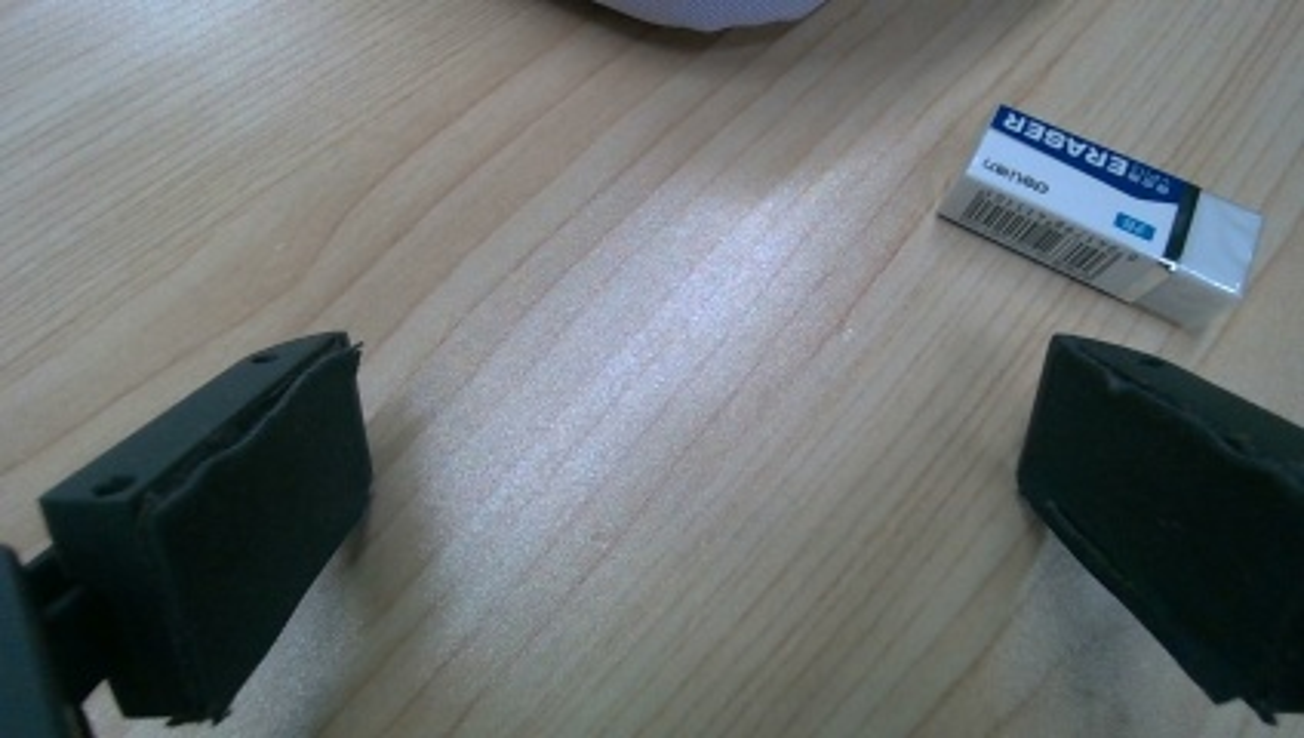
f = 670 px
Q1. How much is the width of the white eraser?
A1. Around 2.0 centimetres.

